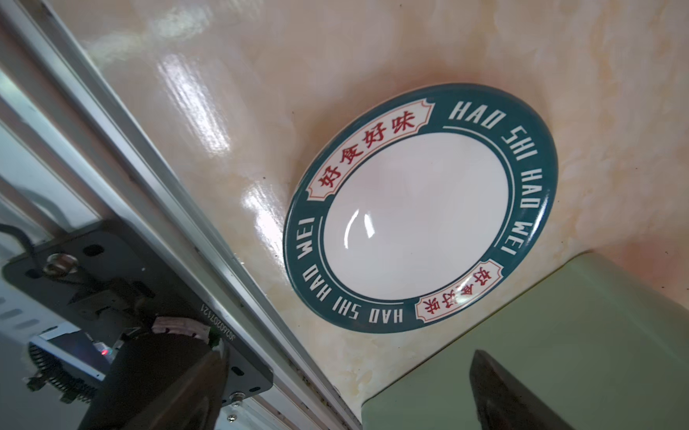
Which is the more distant of pixel (416, 177) and pixel (425, 374)? Tell me briefly. Pixel (425, 374), by depth.
Depth of pixel (153, 251) from the viewer in centimeters? A rough figure will do. Answer in a sentence. The camera is 16 cm from pixel (153, 251).
Range to pixel (535, 155) in centimeters? A rough figure will do. Tell me briefly. 15 cm or so.
Determine whether pixel (256, 209) is positioned at a distance of less than 28 cm from the camera. (Y/N) Y
Please tell me the depth of pixel (192, 106) as seen from the camera. In centimeters, please. A rough figure will do. Answer in a sentence. Pixel (192, 106) sits about 12 cm away.
From the camera, how far is pixel (117, 268) in centimeters? A rough figure will do. Answer in a sentence. It's 15 cm away.
I'm wondering how far pixel (153, 251) is from pixel (117, 268). In centimeters, please. A rough figure will do. Tell me briefly. About 2 cm, straight-line.
